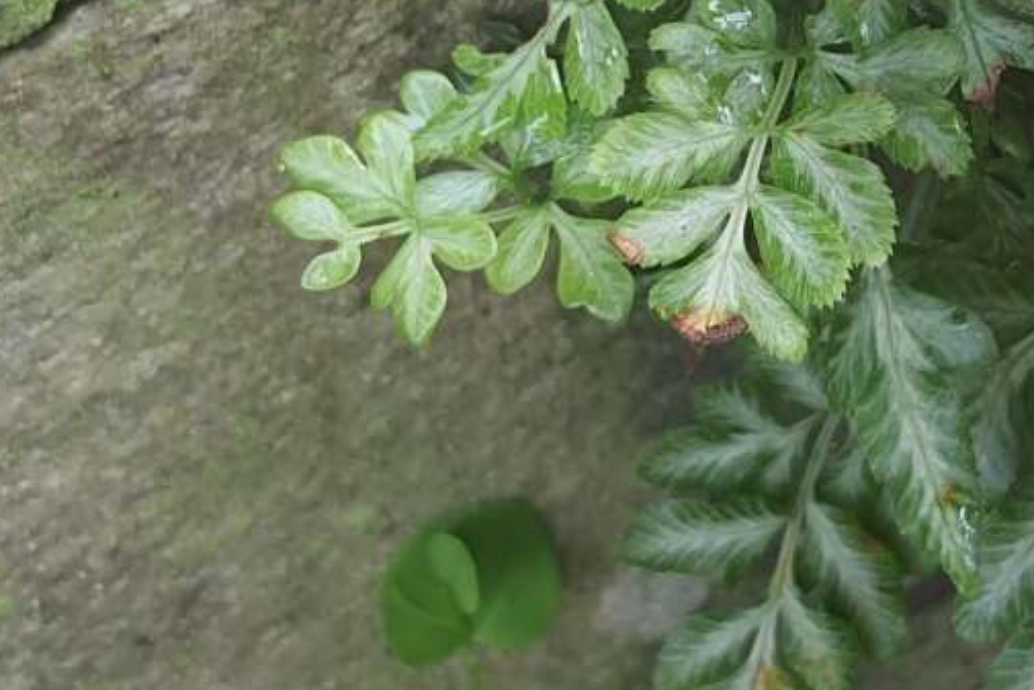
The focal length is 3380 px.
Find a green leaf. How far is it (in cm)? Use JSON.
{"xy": [916, 410], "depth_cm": 38.7}
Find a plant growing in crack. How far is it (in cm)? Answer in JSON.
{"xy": [789, 41], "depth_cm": 38.0}
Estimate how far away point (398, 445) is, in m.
0.47
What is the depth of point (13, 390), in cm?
42.5
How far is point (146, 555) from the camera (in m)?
0.45
